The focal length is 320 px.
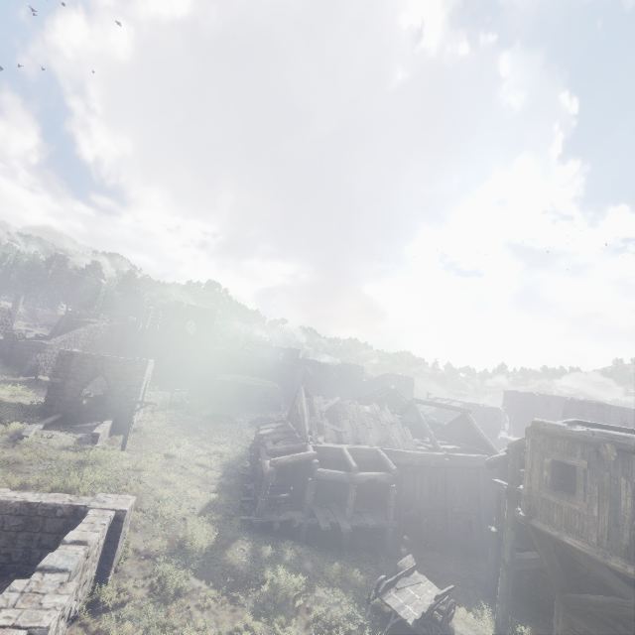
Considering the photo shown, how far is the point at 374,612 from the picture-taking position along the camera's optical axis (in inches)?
468

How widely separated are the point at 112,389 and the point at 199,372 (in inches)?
849

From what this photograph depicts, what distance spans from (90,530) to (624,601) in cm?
1508

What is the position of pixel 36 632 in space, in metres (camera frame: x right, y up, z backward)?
(-5.41, -6.05, -6.10)

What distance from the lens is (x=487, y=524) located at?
2031 cm

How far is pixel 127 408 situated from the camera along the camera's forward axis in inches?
982

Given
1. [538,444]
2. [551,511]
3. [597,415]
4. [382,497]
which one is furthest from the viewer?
[597,415]

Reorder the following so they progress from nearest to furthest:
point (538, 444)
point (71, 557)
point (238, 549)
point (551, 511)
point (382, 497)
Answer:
1. point (71, 557)
2. point (551, 511)
3. point (538, 444)
4. point (238, 549)
5. point (382, 497)

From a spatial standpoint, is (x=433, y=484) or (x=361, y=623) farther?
(x=433, y=484)

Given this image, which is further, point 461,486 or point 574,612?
point 461,486

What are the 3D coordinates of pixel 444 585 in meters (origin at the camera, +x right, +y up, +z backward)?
(6.08, -12.90, -15.26)

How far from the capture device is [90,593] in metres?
10.0

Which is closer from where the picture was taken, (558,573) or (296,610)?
(558,573)

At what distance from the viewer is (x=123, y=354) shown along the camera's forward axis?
42938 millimetres

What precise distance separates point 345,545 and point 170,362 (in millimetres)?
36862

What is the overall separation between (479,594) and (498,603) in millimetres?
3405

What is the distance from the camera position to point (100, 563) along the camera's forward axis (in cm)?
1049

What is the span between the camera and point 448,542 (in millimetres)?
19141

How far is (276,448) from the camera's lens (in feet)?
61.9

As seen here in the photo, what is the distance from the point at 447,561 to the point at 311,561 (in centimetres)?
912

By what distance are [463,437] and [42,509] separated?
86.3ft

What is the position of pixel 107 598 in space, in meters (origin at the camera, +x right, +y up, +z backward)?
(-6.43, -8.62, -9.73)

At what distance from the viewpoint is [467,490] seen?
2048 centimetres
